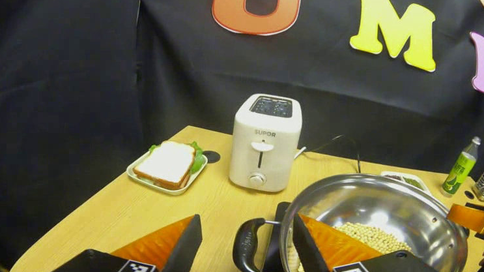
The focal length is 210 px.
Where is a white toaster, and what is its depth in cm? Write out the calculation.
Location: (270, 117)
Edges: (232, 137), (297, 148)
Apparent span = sqrt((297 - 232)**2 + (148 - 137)**2) = 66 px
Real span ~ 11.2 cm
Depth = focal length * real span / apparent span = 210 * 11.2 / 66 = 35.6 cm
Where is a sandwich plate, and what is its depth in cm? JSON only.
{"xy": [142, 181], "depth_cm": 33.0}
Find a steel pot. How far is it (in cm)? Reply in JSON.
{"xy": [365, 198], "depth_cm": 25.2}
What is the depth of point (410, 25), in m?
0.481
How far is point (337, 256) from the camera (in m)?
0.081
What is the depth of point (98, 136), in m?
0.513
